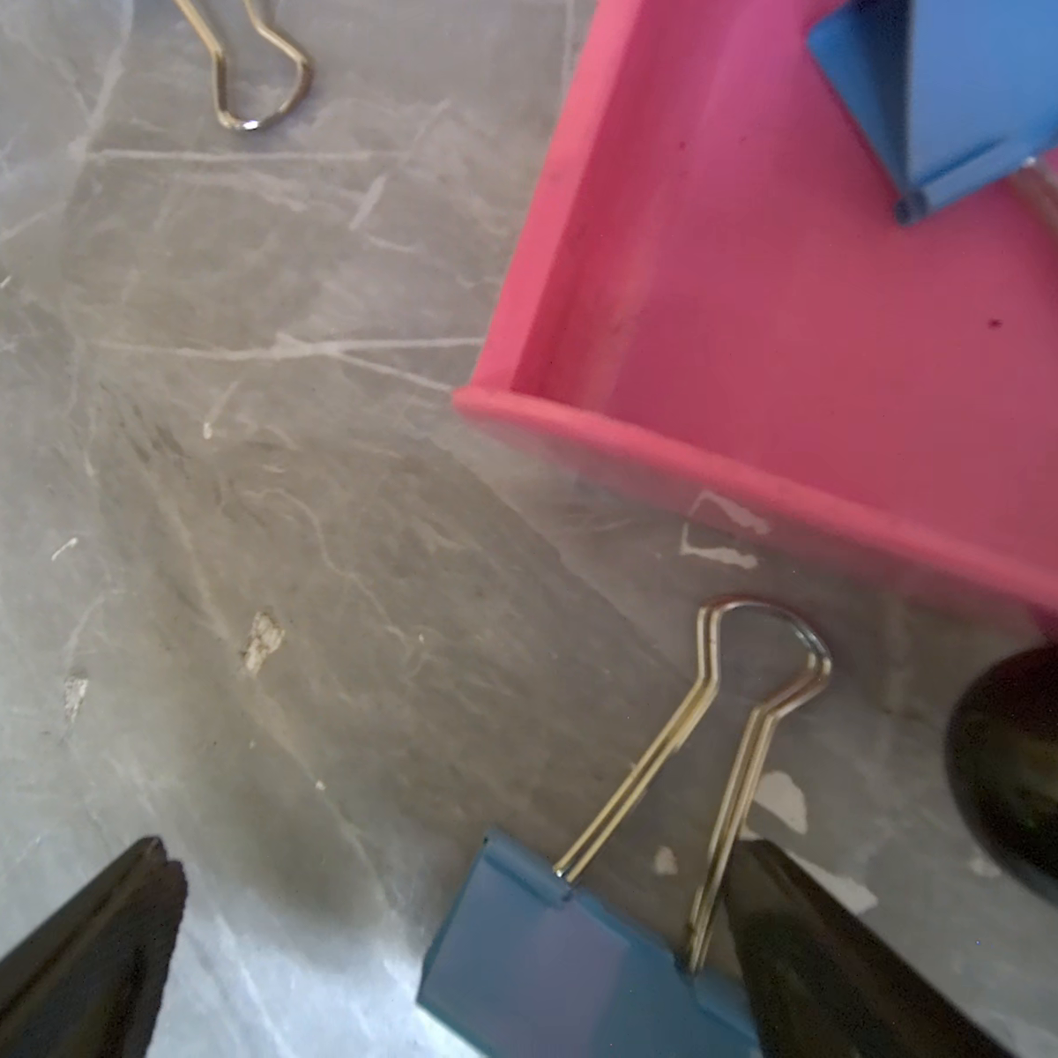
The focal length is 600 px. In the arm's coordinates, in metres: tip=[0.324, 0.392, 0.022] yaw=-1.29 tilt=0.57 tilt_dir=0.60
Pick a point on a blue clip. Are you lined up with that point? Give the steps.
Blue clip: pixel (567, 954)
Where the gripper would land: (461, 832)
Gap right in the picture ≈ 0.019 m
Gap up in the picture ≈ -0.017 m
Picture right, in the arm's axes = (cos(yaw), sin(yaw)) = (cos(-1.29), sin(-1.29)) = (0.277, -0.961)
Picture up, in the arm's axes = (-sin(yaw), cos(yaw)) = (0.961, 0.277)
Move = gap right · picture right + gap up · picture up = 0.019 · (0.277, -0.961) + (-0.017) · (0.961, 0.277) = (-0.011, -0.023) m
Target = tip + move = (0.324, 0.392) + (-0.011, -0.023) = (0.313, 0.369) m
Length of the move = √((-0.011)² + (-0.023)²) = 0.025 m
Lined up (within 0.02 m)? 0.025 ≥ 0.02, so no
